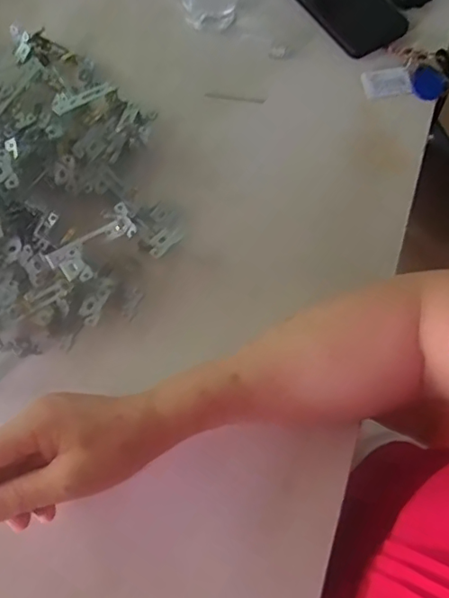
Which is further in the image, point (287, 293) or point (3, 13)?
point (3, 13)

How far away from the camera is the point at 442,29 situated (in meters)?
0.653

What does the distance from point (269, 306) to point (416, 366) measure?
0.161 meters

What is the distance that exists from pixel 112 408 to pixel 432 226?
0.672 m

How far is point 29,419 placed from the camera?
34.7 centimetres

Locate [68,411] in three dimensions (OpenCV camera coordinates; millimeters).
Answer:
(-103, 74, 349)

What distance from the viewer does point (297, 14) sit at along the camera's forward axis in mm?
618

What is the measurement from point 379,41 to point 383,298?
0.440m

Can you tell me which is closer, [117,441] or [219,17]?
[117,441]

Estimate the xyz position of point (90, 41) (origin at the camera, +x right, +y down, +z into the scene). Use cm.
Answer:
(-16.1, -30.8, 64.4)

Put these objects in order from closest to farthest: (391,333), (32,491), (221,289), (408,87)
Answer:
1. (32,491)
2. (391,333)
3. (221,289)
4. (408,87)

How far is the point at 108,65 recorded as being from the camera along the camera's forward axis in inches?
25.66

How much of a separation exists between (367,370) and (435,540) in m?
0.126

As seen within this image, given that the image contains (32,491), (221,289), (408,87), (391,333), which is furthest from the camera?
(408,87)

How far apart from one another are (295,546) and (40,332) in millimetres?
272

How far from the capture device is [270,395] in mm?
381

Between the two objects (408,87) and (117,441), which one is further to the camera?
(408,87)

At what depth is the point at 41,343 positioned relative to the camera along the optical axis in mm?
452

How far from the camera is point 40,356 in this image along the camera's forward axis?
45.1 centimetres

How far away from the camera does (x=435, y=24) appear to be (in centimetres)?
64.9

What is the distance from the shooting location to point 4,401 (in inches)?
17.22

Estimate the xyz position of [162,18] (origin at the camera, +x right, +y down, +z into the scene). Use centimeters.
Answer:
(-7.1, -32.3, 61.8)

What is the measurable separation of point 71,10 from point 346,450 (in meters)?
0.569
